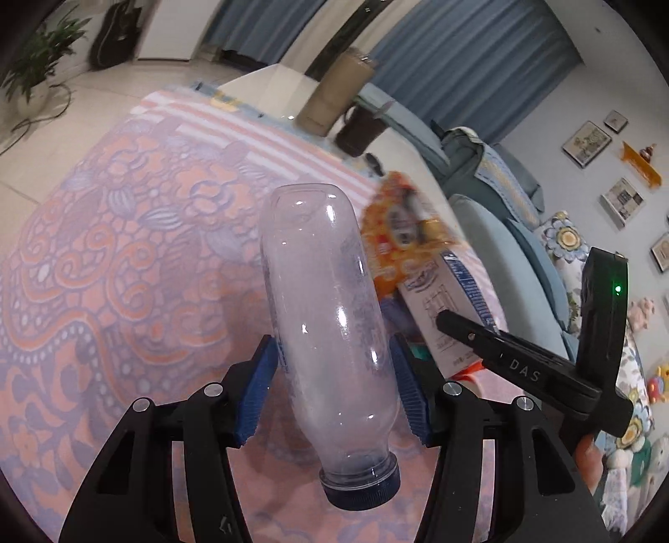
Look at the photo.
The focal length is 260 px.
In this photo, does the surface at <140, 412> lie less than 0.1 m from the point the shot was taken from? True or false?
true

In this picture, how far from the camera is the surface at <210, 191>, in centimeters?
about 21.2 cm

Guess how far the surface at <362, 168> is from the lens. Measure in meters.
about 0.457 m

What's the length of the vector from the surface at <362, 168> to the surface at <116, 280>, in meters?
about 0.438 m

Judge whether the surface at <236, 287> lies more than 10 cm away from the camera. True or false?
true

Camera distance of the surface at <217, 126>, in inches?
about 10.8 in

